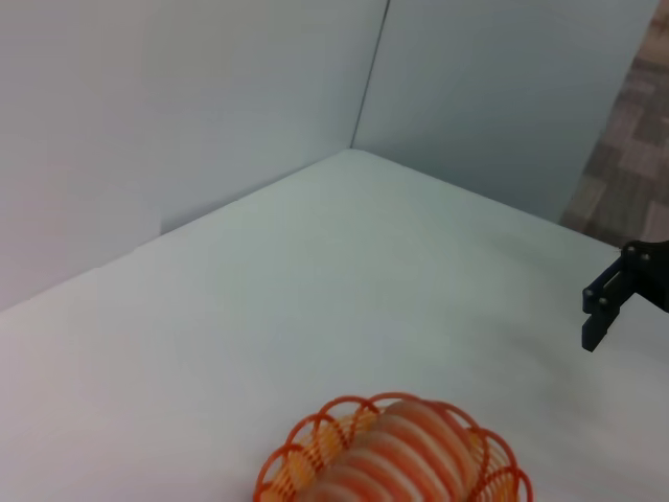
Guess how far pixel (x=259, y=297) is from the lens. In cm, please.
53.0 centimetres
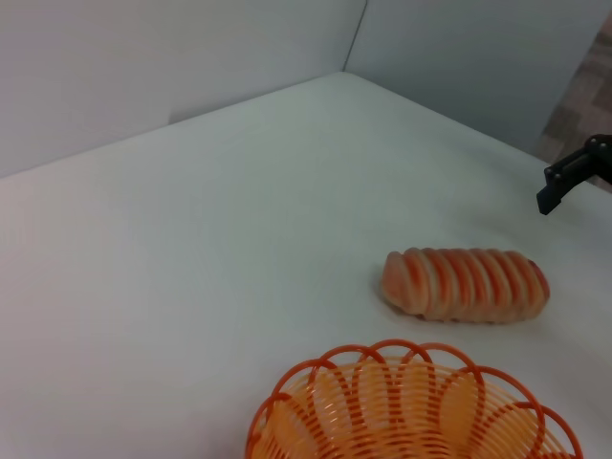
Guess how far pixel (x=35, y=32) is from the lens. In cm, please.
39.1 centimetres
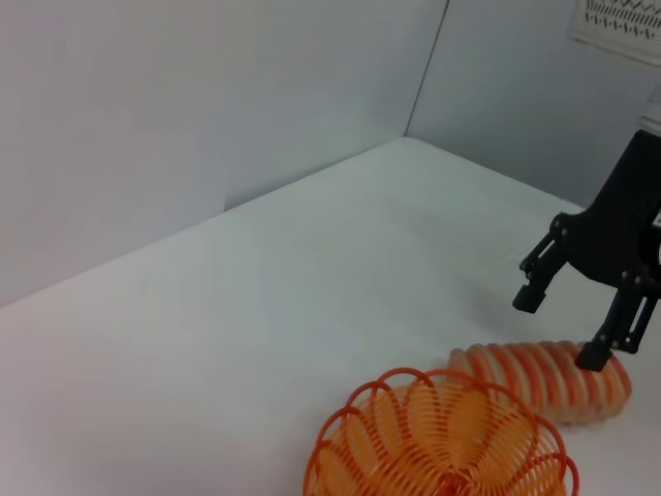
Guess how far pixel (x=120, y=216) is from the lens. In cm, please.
48.8 centimetres
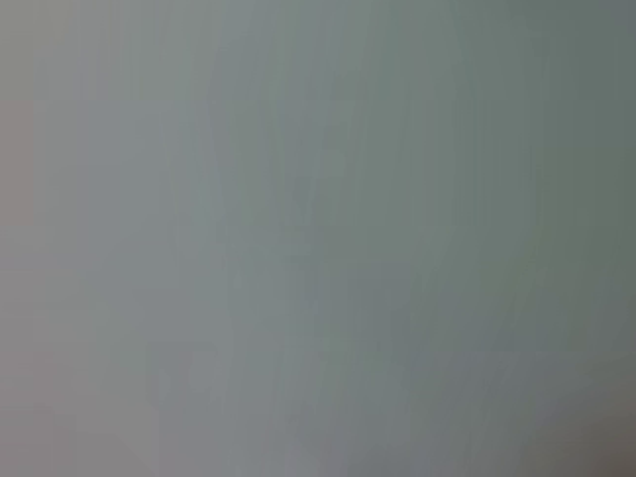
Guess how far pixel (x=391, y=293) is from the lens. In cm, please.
25.7 centimetres
